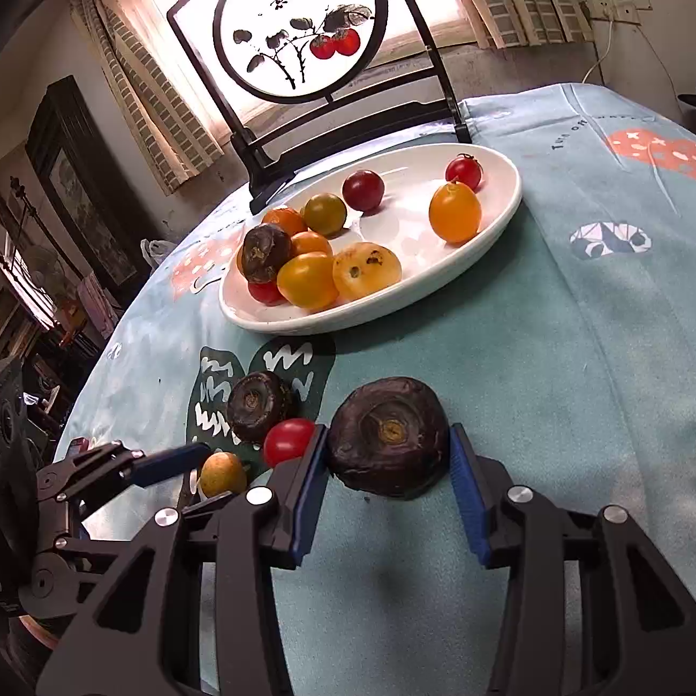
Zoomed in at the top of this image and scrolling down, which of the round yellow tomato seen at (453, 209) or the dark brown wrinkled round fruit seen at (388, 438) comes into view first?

the round yellow tomato

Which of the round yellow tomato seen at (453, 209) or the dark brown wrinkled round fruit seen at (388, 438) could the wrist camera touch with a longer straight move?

the round yellow tomato

